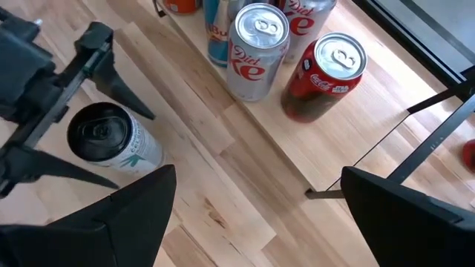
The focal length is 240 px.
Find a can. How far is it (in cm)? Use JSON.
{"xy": [105, 137], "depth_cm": 21.8}
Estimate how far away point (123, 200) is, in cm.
7.0
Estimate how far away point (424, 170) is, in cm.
38.8
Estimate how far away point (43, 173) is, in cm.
20.0
